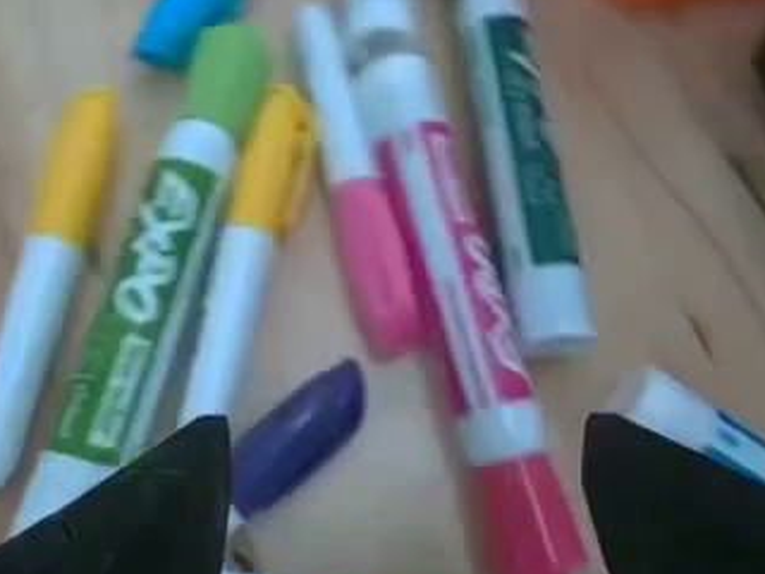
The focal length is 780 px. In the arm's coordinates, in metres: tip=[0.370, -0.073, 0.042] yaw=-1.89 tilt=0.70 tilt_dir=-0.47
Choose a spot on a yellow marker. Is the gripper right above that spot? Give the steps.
Yellow marker: at (285, 139)
Going straight down, the gripper lands at: (347, 482)
Gap right in the image ~ -0.016 m
Gap up in the image ~ 0.074 m
Image right, in the arm's axes = (cos(yaw), sin(yaw)) = (cos(-1.89), sin(-1.89)) = (-0.314, -0.949)
Image up, in the arm's axes = (-sin(yaw), cos(yaw)) = (0.949, -0.314)
Move = gap right * image right + gap up * image up = -0.016 * (-0.314, -0.949) + 0.074 * (0.949, -0.314) = (0.075, -0.008) m
Goal = tip + move = (0.370, -0.073) + (0.075, -0.008) = (0.445, -0.081) m
Length of the move = sqrt(0.075**2 + (-0.008)**2) = 0.075 m
Lined up (within 0.02 m)? 0.075 >= 0.02, so no
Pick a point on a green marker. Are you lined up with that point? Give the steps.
Green marker: at (534, 223)
Going straight down, the gripper lands at: (347, 482)
Gap right in the image ~ 0.038 m
Gap up in the image ~ 0.054 m
Image right, in the arm's axes = (cos(yaw), sin(yaw)) = (cos(-1.89), sin(-1.89)) = (-0.314, -0.949)
Image up, in the arm's axes = (-sin(yaw), cos(yaw)) = (0.949, -0.314)
Move = gap right * image right + gap up * image up = 0.038 * (-0.314, -0.949) + 0.054 * (0.949, -0.314) = (0.039, -0.053) m
Goal = tip + move = (0.370, -0.073) + (0.039, -0.053) = (0.409, -0.126) m
Length of the move = sqrt(0.039**2 + (-0.053)**2) = 0.066 m
Lined up (within 0.02 m)? 0.066 >= 0.02, so no
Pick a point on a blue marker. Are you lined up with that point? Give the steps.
Blue marker: at (199, 3)
Going straight down, the gripper lands at: (347, 482)
Gap right in the image ~ -0.037 m
Gap up in the image ~ 0.109 m
Image right, in the arm's axes = (cos(yaw), sin(yaw)) = (cos(-1.89), sin(-1.89)) = (-0.314, -0.949)
Image up, in the arm's axes = (-sin(yaw), cos(yaw)) = (0.949, -0.314)
Move = gap right * image right + gap up * image up = -0.037 * (-0.314, -0.949) + 0.109 * (0.949, -0.314) = (0.115, 0.001) m
Goal = tip + move = (0.370, -0.073) + (0.115, 0.001) = (0.485, -0.072) m
Length of the move = sqrt(0.115**2 + 0.001**2) = 0.115 m
Lined up (within 0.02 m)? 0.115 >= 0.02, so no
